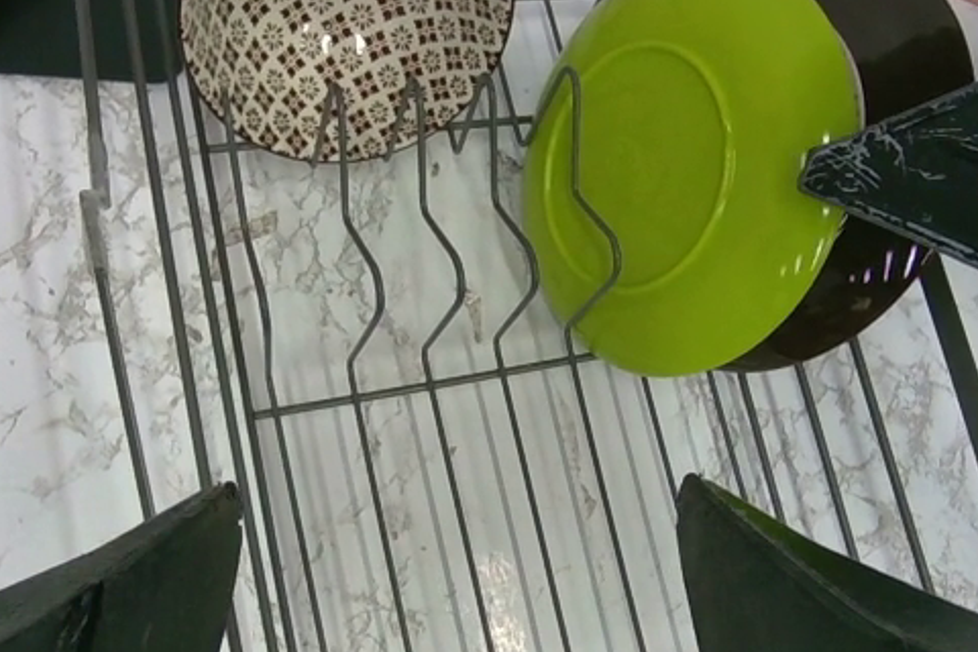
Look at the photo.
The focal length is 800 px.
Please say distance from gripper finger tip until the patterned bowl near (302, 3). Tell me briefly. About 24.6 centimeters from the patterned bowl near (302, 3).
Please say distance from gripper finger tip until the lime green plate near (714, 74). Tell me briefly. About 18.6 centimeters from the lime green plate near (714, 74).
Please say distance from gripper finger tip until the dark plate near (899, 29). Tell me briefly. About 21.7 centimeters from the dark plate near (899, 29).
